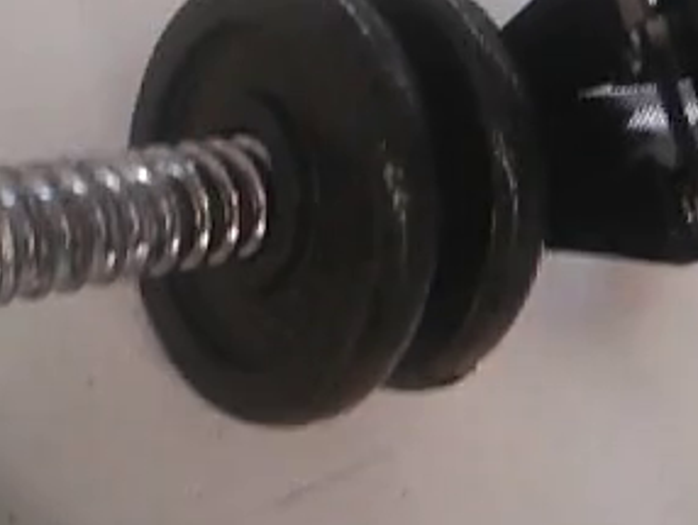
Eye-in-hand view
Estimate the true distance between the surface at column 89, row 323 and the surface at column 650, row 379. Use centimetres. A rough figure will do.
17

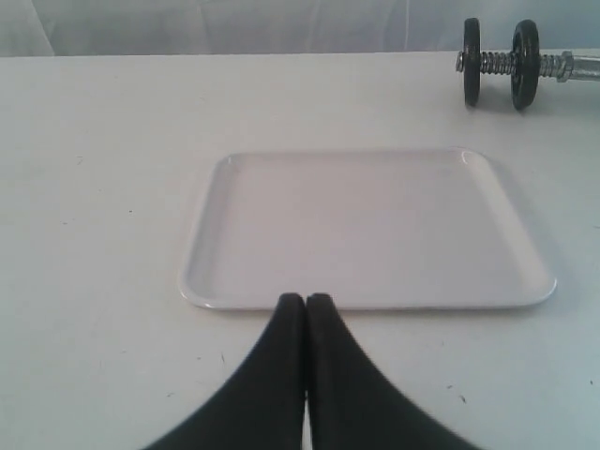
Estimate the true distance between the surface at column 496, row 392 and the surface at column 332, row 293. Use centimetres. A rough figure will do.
11

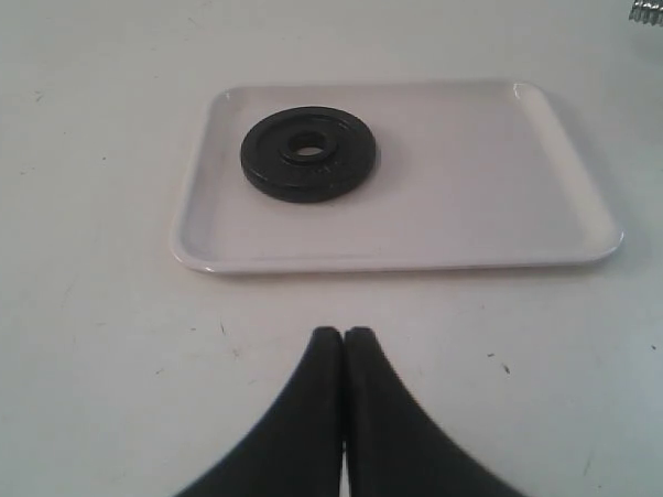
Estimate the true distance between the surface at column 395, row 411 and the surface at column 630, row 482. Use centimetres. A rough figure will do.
19

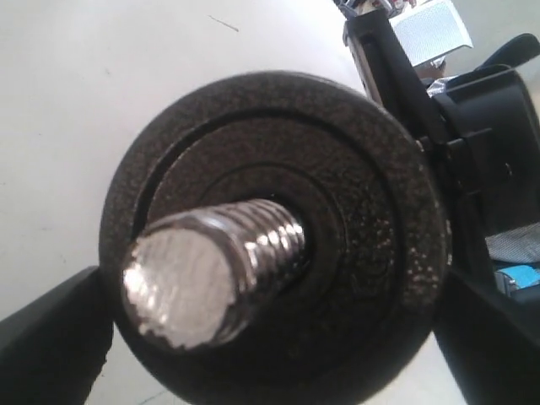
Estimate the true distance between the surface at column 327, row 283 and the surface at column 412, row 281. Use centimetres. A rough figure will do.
2

